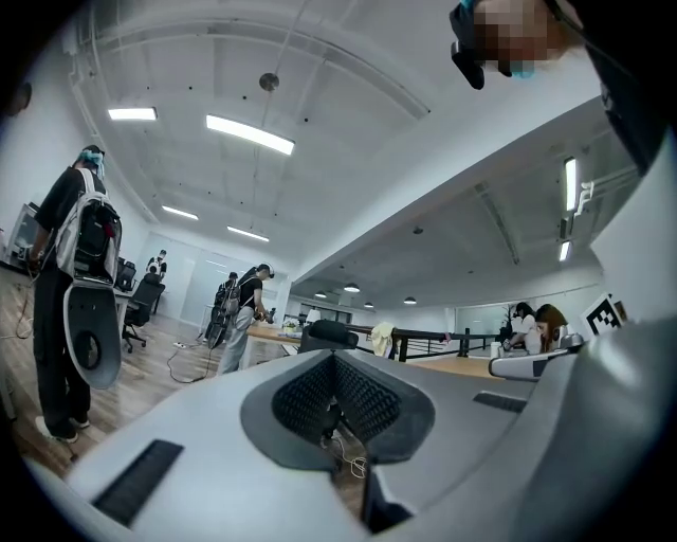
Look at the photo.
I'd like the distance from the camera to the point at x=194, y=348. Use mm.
about 2020 millimetres

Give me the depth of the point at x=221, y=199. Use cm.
about 394.8 centimetres

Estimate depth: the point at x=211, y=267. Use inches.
about 165.0 inches

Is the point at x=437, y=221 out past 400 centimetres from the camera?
no

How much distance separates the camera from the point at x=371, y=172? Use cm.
about 235.2 centimetres

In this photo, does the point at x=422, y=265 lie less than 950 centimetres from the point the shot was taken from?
yes

